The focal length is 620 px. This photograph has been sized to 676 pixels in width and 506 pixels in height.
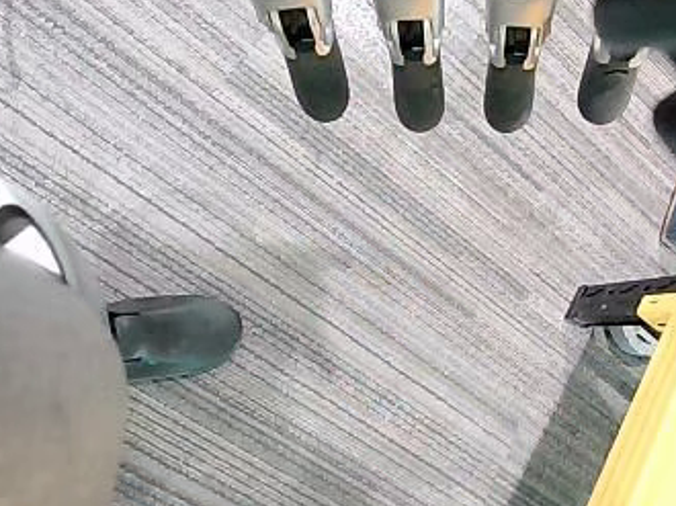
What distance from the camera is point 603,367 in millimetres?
685

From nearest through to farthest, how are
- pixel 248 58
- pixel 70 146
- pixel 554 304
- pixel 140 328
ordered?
pixel 140 328
pixel 70 146
pixel 248 58
pixel 554 304

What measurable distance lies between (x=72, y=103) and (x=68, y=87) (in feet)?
0.047

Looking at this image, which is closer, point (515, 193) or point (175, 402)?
point (175, 402)

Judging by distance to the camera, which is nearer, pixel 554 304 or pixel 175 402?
pixel 175 402

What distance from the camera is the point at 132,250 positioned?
0.576 m

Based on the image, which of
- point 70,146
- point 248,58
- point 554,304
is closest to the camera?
point 70,146

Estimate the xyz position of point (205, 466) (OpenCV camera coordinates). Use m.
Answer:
(-0.106, 0.179, 0.573)

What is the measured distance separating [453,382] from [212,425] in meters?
0.230

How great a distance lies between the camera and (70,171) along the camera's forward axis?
0.570m

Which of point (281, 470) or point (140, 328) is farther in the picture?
point (281, 470)

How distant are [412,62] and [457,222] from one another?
50.3 centimetres

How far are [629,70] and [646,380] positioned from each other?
450 mm

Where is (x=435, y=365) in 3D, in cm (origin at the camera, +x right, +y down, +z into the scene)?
(10.0, 11.5, 63.4)

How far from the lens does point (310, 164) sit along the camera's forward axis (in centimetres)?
62.3

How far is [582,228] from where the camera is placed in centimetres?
70.4

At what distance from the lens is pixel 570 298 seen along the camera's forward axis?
68.6cm

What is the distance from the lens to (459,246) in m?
0.657

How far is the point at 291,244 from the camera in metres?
0.609

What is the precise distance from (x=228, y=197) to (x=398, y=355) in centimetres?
22.2

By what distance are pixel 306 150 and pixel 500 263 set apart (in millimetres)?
242

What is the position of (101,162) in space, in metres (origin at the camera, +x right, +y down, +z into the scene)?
(-0.192, -0.078, 0.576)

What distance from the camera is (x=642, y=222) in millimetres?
731
